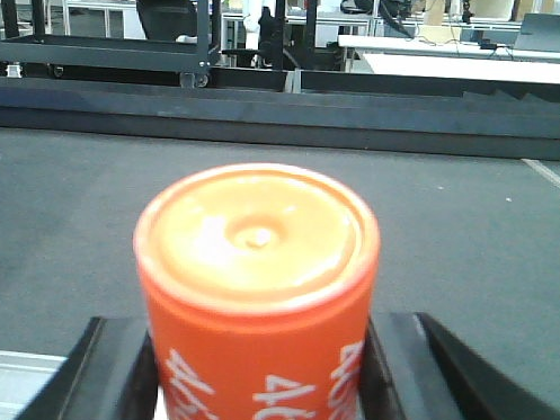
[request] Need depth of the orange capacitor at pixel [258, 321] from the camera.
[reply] ~0.085 m
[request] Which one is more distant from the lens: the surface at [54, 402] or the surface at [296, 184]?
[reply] The surface at [296, 184]
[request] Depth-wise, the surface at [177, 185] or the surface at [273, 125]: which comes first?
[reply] The surface at [177, 185]
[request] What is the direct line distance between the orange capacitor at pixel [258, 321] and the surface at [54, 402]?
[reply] ~0.033 m
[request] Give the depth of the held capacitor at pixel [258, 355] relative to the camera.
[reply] ~0.088 m
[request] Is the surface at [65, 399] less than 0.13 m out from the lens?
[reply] Yes
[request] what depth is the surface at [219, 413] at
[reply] ~0.097 m
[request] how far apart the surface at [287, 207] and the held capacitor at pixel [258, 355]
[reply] ~0.028 m
